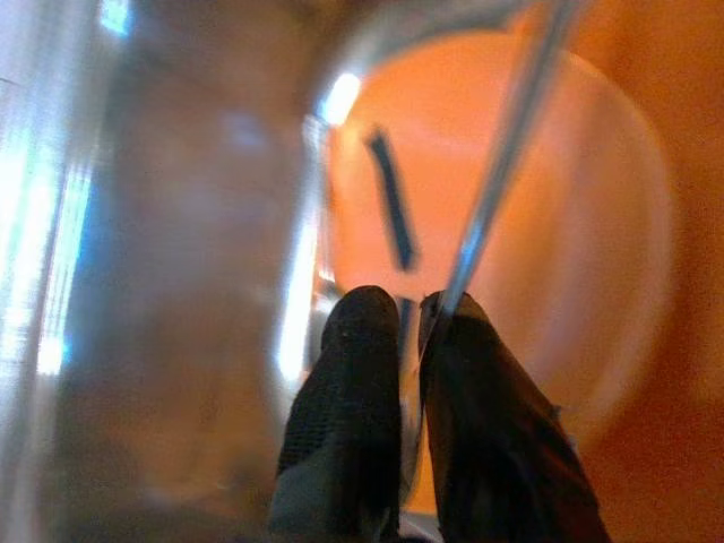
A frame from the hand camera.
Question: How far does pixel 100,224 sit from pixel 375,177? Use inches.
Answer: 6.0

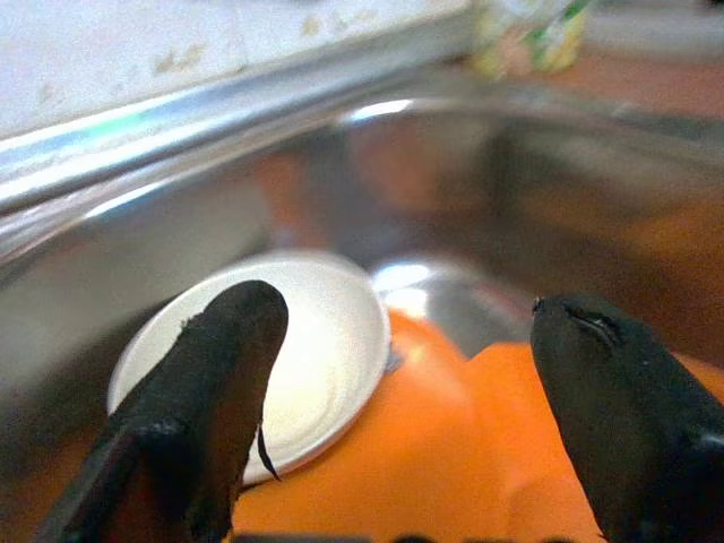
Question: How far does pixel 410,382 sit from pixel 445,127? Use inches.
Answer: 7.0

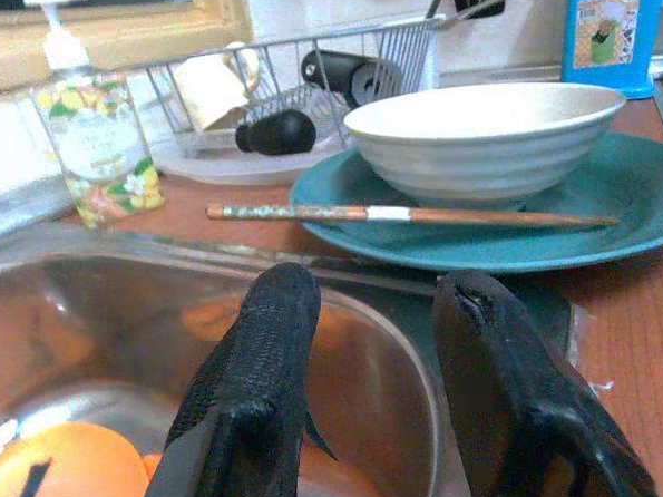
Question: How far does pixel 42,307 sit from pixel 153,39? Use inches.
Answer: 15.0

